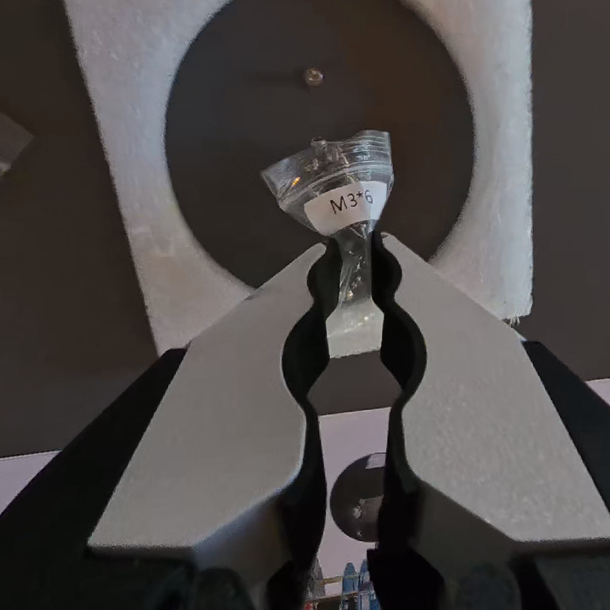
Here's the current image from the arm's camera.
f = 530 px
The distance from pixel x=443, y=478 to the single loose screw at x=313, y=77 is five inches.
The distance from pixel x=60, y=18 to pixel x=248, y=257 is three inches.
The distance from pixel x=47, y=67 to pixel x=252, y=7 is two inches.
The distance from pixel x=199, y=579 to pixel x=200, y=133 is five inches.
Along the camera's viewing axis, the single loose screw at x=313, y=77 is six inches out.
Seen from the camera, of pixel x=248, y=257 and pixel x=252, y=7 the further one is pixel x=248, y=257.
